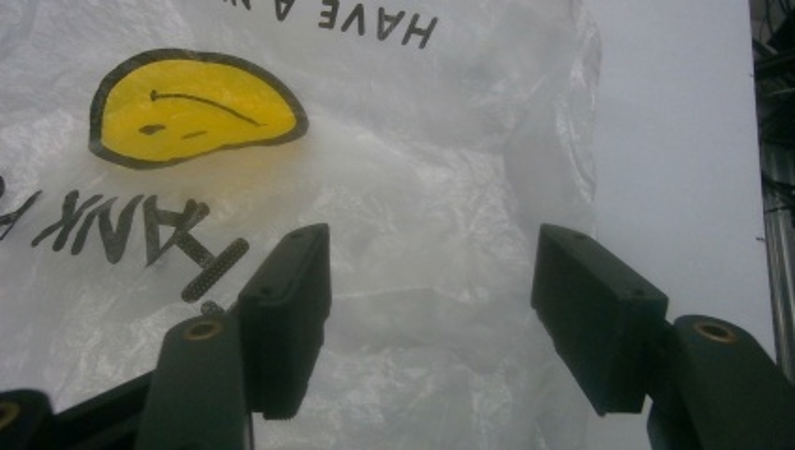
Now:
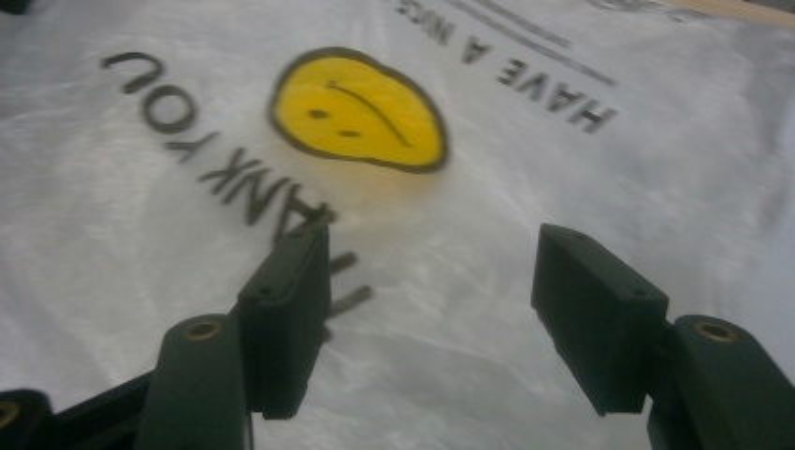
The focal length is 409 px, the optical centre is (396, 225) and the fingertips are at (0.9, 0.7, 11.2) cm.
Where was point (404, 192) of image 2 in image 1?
[272, 164]
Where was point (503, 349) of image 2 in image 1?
[420, 274]
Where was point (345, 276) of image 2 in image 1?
[242, 263]
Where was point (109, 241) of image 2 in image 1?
out of view
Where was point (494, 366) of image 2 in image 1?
[418, 293]
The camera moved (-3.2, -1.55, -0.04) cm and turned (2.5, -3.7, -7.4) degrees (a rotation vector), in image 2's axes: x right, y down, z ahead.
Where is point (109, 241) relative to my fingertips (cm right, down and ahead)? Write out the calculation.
In image 1: out of view, so can't triangulate
Estimated depth ≈ 19.1 cm
Right of the camera ≈ -13.6 cm
Down from the camera ≈ 0.8 cm
Offset = (right, down, depth) - fingertips = (-13.6, 0.8, 19.1) - (0.9, 0.7, 11.2) = (-14.5, 0.1, 7.9) cm
If I closed now, would that point be between the fingertips? no
